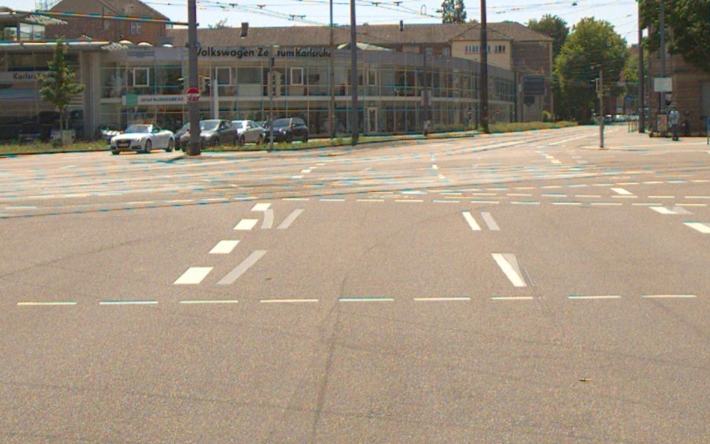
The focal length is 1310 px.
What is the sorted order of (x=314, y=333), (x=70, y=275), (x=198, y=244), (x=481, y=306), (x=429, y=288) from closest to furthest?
(x=314, y=333) → (x=481, y=306) → (x=429, y=288) → (x=70, y=275) → (x=198, y=244)

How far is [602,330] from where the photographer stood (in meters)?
10.0

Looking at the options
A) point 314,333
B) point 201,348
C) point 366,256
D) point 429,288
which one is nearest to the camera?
point 201,348

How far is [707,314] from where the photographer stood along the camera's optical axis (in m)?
10.8

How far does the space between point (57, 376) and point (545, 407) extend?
2.98m

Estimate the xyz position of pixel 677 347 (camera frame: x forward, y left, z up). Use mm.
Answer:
(9091, -2224, -822)

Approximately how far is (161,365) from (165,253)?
24.0 ft

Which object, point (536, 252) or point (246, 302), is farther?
point (536, 252)

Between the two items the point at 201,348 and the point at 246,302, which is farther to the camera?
the point at 246,302

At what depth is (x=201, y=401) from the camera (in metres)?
7.37

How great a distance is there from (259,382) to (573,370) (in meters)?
2.02

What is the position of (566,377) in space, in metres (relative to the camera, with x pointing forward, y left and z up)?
(8.07, -1.29, -0.91)

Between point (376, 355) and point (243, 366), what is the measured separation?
37.8 inches

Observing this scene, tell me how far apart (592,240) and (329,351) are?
28.9 ft

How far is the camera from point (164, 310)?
10928 mm

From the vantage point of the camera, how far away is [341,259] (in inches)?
592

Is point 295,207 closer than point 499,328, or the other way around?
point 499,328

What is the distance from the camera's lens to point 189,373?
8235mm

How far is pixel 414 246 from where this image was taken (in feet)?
53.7

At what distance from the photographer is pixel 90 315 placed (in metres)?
10.7

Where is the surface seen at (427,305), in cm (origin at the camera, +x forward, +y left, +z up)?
(1130, -63, -68)

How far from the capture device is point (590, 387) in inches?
304

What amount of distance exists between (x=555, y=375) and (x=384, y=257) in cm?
701
